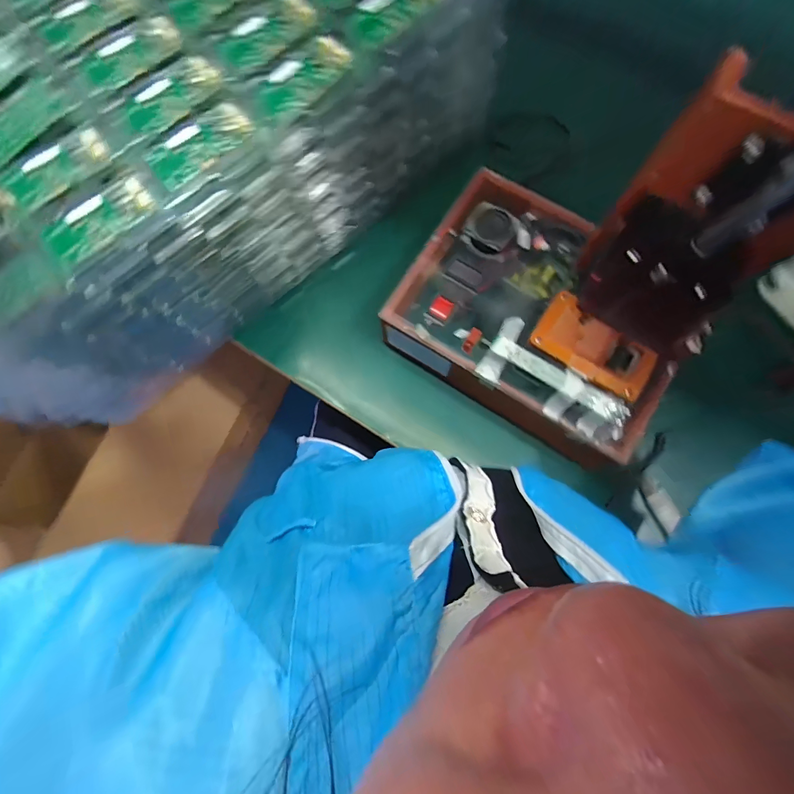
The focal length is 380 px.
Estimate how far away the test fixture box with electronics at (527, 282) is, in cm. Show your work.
Opposite edges: (424, 245), (665, 392)
Physical size ≈ 33.7 cm
Size in the image = √((665 − 424)² + (392 − 245)²) = 282 px
Distance = focal length × physical size ÷ size in the image = 380 × 33.7 ÷ 282 = 45.4 cm
